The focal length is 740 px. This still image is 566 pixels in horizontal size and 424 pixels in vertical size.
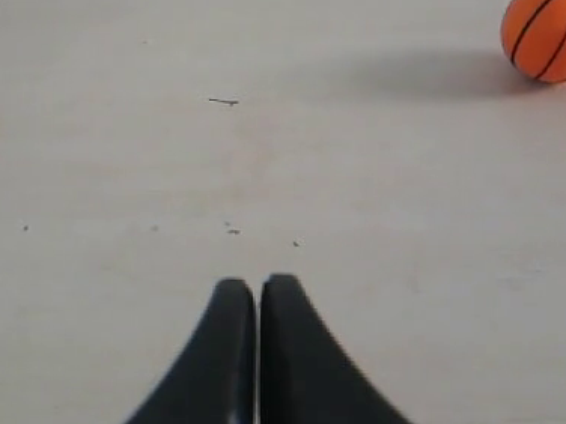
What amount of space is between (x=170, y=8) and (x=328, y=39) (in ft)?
0.504

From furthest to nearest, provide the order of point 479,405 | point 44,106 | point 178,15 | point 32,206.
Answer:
point 178,15
point 44,106
point 32,206
point 479,405

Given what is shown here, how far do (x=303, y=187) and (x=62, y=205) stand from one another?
0.133 metres

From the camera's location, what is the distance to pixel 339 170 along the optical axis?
39.9 cm

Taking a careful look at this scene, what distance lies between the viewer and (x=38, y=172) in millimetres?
432

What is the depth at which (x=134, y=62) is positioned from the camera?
1.724 ft

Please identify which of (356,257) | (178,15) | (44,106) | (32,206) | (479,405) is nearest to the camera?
(479,405)

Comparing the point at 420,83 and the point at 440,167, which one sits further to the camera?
the point at 420,83

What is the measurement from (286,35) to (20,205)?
0.738 ft

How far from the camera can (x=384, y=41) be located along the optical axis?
50.3 cm

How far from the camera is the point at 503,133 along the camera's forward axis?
1.335 feet

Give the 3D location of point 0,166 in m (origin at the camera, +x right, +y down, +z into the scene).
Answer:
(-0.170, -0.028, 0.442)

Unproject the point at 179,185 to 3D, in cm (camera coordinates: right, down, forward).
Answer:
(-5.7, -1.4, 40.7)

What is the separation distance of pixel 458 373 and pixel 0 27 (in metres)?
0.482

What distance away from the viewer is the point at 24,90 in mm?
511

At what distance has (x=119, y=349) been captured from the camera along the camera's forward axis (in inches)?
12.83

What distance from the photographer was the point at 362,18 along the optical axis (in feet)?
1.743

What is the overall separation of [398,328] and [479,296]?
0.126 feet

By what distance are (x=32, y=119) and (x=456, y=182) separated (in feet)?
0.901

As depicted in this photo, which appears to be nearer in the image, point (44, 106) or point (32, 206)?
point (32, 206)

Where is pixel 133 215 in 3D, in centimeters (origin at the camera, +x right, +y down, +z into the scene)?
(-7.9, 0.2, 39.2)

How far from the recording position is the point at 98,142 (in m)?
0.449

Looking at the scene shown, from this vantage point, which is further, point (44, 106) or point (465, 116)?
point (44, 106)
